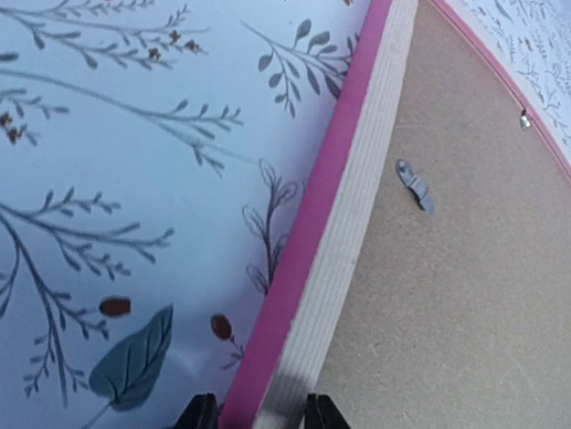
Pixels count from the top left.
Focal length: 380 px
lens-to-spot at pixel (499, 281) distance: 6.8 in.
depth diff the spot at pixel (212, 136) - the spot at pixel (67, 211): 1.0 in.
camera depth of the spot at pixel (95, 403): 3.3 in.
viewer distance to the spot at pixel (226, 154): 4.5 in.
the spot at pixel (264, 252) depth estimate: 4.5 in.
